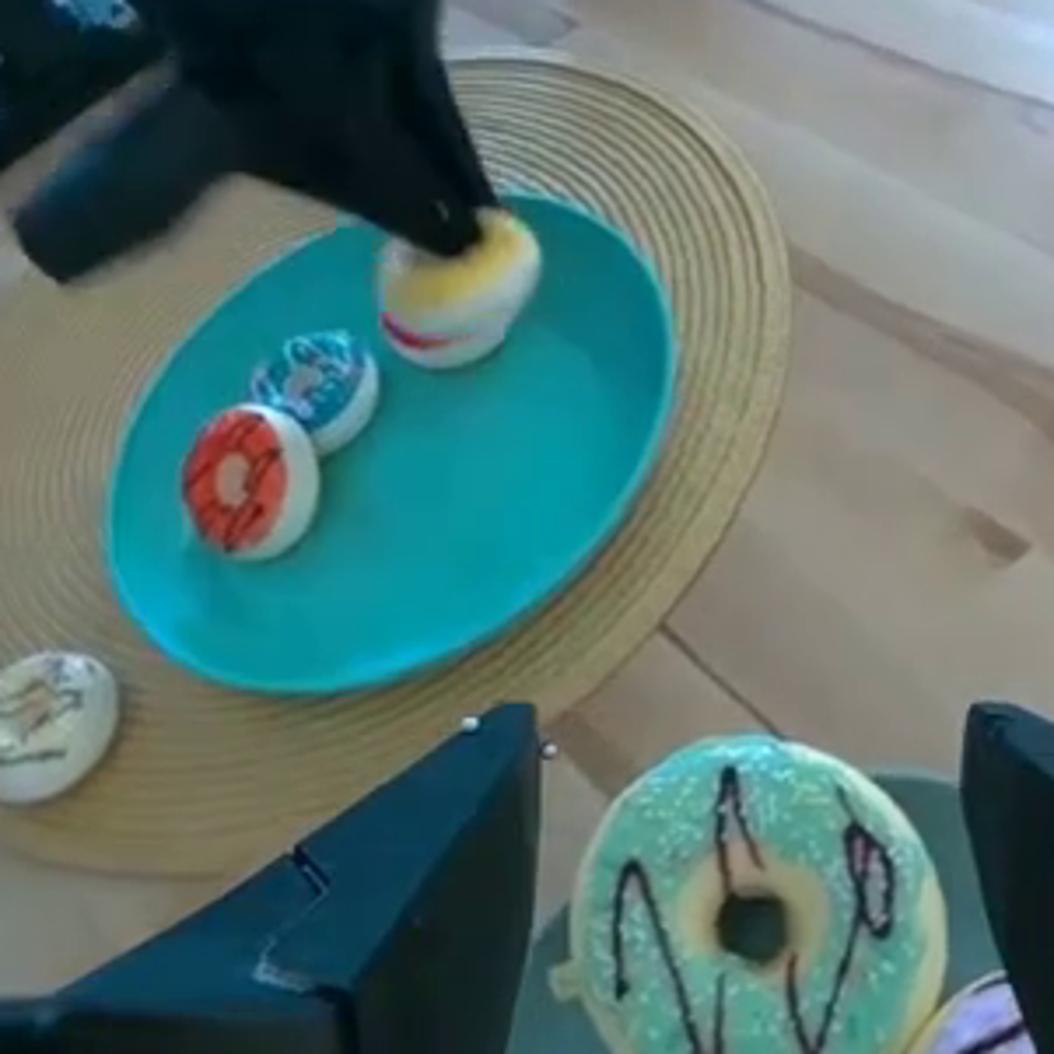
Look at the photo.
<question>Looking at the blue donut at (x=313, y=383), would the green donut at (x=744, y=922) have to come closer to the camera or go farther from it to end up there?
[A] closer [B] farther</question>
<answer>[B]</answer>
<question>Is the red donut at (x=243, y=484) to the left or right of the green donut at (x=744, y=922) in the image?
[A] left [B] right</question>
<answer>[A]</answer>
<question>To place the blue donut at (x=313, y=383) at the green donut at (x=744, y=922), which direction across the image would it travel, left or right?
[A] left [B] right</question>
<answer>[B]</answer>
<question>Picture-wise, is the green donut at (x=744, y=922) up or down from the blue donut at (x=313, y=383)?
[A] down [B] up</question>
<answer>[A]</answer>
